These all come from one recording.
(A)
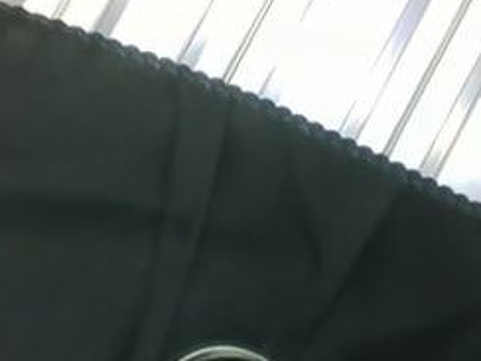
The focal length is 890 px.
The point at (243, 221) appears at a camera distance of 38.6 cm.
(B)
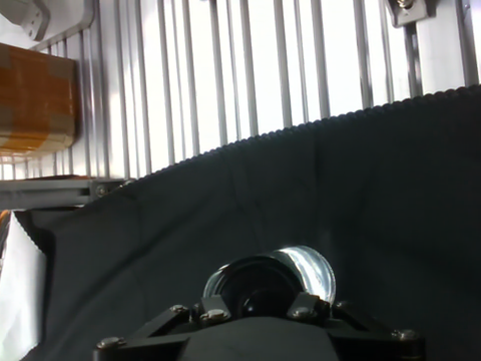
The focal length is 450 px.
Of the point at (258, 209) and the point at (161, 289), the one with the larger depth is the point at (161, 289).
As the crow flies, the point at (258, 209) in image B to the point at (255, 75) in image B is 13.1 cm.
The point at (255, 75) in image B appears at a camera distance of 44.3 cm.
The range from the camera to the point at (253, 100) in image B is 44.3 cm.
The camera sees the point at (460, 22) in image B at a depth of 32.5 cm.
